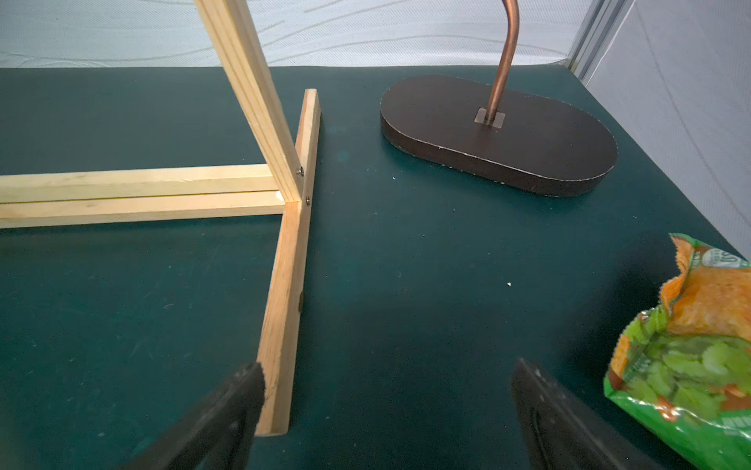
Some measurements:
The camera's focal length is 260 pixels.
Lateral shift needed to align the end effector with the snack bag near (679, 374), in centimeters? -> Estimate: 13.4 cm right.
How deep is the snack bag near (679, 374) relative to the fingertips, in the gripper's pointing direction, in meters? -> Approximately 0.017 m.
